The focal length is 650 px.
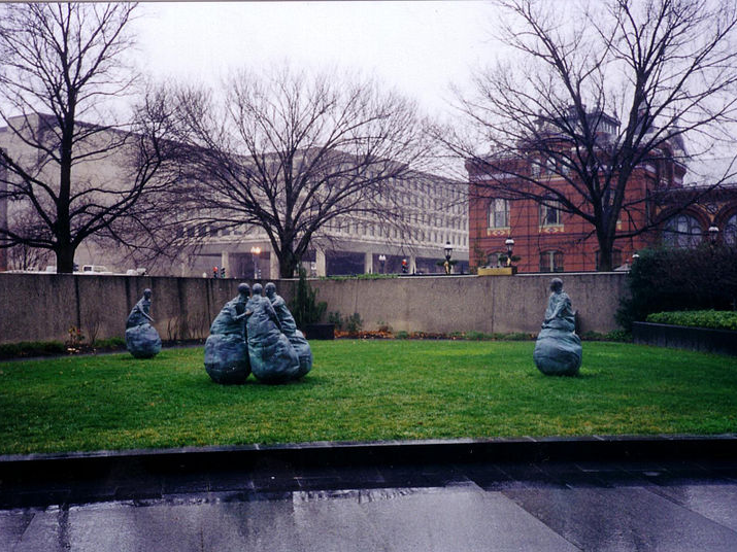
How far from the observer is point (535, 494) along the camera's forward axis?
4.66 metres

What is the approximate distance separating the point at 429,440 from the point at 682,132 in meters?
14.7

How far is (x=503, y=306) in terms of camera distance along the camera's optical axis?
18.2 m

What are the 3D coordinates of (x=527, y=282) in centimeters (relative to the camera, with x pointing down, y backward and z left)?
(19, -1800, -442)

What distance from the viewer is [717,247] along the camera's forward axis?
11482 millimetres

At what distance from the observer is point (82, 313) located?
43.8 ft

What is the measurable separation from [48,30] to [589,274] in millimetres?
13625

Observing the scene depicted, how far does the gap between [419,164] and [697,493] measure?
18.3 meters

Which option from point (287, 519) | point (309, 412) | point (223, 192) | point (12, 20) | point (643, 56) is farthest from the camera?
point (223, 192)

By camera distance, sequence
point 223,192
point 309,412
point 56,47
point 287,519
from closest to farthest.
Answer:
1. point 287,519
2. point 309,412
3. point 56,47
4. point 223,192

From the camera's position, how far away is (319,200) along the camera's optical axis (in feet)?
77.8

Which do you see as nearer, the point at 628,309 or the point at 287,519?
the point at 287,519

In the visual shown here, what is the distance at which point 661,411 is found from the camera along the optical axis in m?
7.07

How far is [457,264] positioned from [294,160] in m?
7.27

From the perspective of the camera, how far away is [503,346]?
15034 millimetres

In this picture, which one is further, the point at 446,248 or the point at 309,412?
the point at 446,248

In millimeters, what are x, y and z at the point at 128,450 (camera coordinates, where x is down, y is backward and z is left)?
(1408, -5205, 1935)

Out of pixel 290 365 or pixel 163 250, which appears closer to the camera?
pixel 290 365

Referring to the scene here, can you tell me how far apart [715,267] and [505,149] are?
8748 mm

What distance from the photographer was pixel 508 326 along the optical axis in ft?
59.5

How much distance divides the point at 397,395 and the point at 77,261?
9148mm

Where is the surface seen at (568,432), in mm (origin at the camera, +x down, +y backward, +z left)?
(1453, -6013, -1860)

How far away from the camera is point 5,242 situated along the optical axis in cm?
1194
